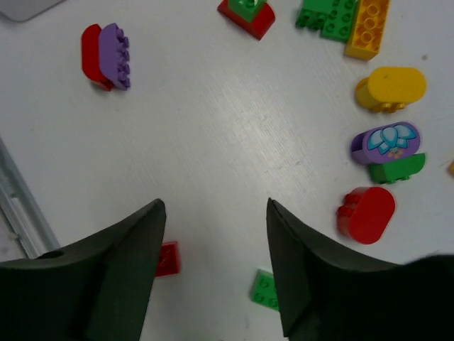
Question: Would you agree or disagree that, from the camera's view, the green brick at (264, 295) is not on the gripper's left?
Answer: Agree.

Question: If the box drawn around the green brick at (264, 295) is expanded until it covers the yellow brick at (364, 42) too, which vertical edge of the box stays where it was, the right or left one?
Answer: Left.

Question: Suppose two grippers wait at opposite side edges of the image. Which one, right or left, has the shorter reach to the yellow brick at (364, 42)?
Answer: Right.

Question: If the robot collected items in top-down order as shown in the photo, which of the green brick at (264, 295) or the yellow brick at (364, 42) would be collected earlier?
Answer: The yellow brick.

